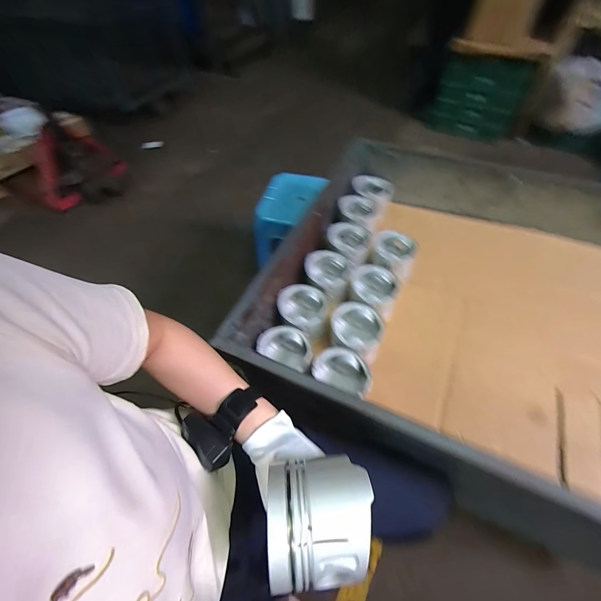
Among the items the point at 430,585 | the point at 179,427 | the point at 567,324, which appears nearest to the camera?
the point at 179,427

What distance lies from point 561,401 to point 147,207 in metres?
2.052

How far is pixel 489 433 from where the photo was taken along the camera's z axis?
20.56 inches

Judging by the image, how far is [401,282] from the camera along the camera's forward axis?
69.7 centimetres

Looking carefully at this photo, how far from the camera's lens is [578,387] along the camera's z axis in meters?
0.535

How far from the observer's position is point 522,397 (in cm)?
53.6

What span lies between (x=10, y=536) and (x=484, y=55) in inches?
98.04

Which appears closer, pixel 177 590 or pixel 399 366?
pixel 177 590

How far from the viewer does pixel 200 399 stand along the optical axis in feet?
1.182

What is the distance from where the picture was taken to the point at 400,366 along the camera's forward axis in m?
0.606

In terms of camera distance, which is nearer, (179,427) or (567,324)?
(179,427)

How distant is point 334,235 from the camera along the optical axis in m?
0.768

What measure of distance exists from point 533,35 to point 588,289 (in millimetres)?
1866

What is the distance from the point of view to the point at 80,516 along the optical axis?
0.530ft

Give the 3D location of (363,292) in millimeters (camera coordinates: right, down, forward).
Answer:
(150, -18, 677)

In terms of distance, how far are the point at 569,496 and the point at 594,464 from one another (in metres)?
0.228

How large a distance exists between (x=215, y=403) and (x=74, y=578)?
0.670ft

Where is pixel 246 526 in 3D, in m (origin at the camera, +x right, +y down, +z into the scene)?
(-0.080, 0.339, 0.416)

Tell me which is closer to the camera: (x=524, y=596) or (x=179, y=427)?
(x=179, y=427)

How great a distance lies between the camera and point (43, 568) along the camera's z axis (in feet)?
0.473

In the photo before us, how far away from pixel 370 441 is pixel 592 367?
48.0 centimetres

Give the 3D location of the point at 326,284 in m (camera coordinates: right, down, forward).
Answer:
(0.061, -0.037, 0.663)

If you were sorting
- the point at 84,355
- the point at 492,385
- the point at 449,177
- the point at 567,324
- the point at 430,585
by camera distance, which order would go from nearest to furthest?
the point at 84,355 → the point at 492,385 → the point at 567,324 → the point at 449,177 → the point at 430,585
